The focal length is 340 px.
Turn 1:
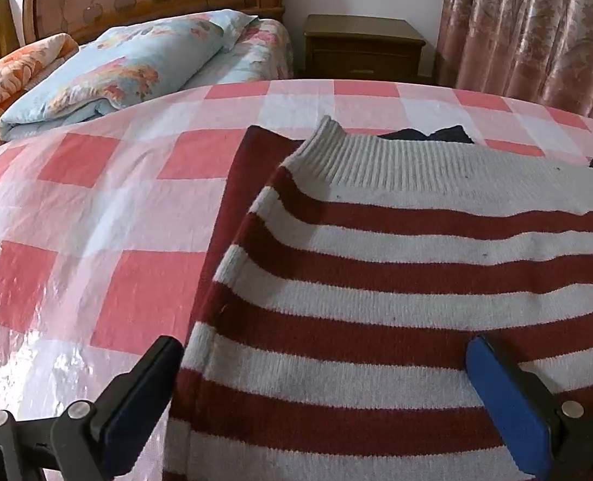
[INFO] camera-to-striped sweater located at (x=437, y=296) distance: 12.0 centimetres.
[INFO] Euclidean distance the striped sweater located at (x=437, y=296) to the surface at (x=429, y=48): 166.3 centimetres.
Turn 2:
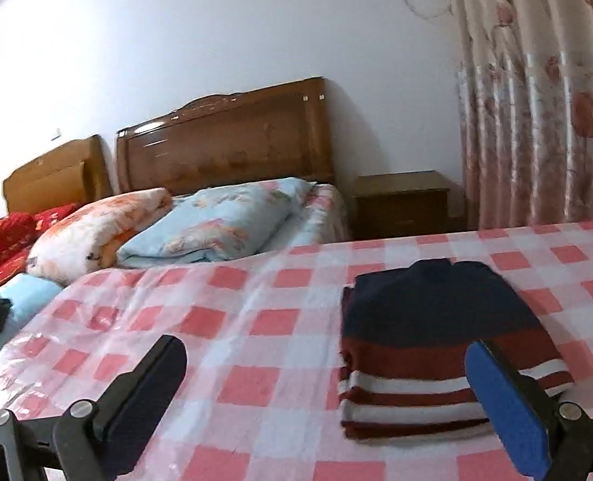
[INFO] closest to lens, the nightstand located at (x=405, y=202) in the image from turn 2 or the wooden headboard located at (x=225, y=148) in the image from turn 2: The nightstand.
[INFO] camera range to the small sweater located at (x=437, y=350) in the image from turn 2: 26.7 centimetres.
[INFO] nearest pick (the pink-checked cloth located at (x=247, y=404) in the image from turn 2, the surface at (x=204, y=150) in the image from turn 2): The pink-checked cloth located at (x=247, y=404) in the image from turn 2.
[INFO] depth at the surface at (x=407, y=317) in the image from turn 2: 31.4 centimetres.
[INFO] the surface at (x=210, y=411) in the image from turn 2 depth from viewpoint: 30.2 centimetres.
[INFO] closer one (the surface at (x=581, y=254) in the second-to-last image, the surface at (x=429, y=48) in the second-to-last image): The surface at (x=581, y=254) in the second-to-last image.
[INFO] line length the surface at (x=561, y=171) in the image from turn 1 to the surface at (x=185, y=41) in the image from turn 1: 90.1 centimetres.
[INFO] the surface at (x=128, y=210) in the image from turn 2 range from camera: 128.5 centimetres.
